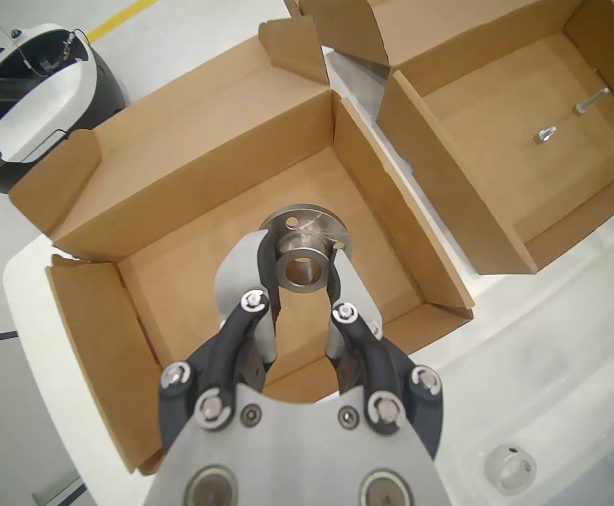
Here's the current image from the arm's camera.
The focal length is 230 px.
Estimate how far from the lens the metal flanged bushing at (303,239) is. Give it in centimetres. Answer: 11.3 centimetres
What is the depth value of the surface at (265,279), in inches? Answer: 3.6 inches
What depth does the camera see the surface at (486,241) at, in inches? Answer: 7.8 inches
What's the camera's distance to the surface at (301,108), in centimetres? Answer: 20.1 centimetres
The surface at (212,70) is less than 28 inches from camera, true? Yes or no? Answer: Yes
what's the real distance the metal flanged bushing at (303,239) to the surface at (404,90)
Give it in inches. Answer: 7.1 inches
